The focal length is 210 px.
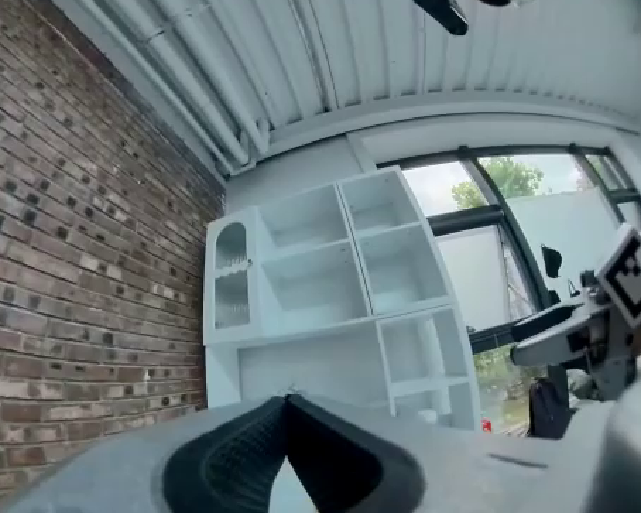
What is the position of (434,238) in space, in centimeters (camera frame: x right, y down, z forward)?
(42.8, -7.7, 78.3)

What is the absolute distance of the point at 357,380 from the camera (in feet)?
2.82

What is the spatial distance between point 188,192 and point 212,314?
783 mm

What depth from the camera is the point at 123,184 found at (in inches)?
25.97

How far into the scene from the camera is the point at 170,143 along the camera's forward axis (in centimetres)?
103.5

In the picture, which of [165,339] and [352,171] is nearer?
[165,339]

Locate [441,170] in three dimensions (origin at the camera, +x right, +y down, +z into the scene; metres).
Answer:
(1.071, -0.777, 1.785)

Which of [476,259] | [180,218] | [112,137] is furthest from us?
[476,259]

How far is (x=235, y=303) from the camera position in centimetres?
82.1

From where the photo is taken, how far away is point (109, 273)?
1.716ft

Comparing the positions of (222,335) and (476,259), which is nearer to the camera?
(222,335)

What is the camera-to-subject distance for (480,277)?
4.648 ft

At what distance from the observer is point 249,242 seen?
36.30 inches

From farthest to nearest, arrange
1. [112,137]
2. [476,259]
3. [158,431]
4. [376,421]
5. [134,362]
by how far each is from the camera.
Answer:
1. [476,259]
2. [112,137]
3. [134,362]
4. [376,421]
5. [158,431]

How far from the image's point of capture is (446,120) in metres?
1.55

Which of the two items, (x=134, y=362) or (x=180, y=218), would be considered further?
(x=180, y=218)

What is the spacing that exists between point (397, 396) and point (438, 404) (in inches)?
15.60

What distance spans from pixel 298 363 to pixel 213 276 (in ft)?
1.91

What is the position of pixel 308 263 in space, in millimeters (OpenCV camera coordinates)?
(-53, 31, 960)

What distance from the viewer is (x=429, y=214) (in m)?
1.62

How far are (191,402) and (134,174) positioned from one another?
1073 mm

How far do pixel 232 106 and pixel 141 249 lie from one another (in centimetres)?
94.2

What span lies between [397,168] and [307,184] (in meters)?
0.72
